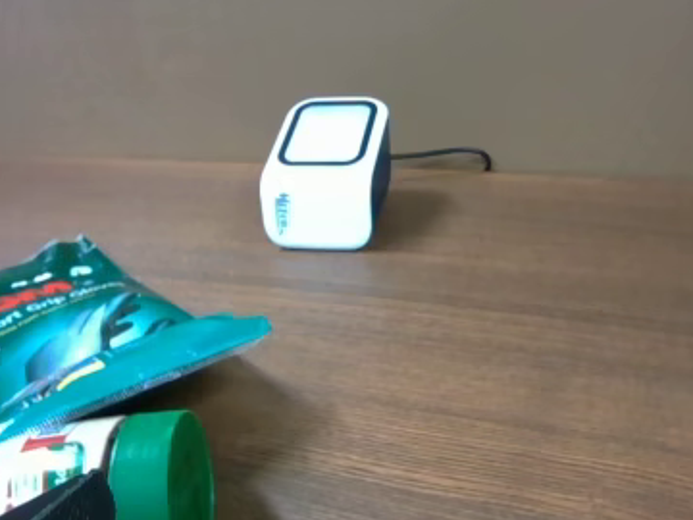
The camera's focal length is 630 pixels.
Point to the scanner.
column 326, row 170
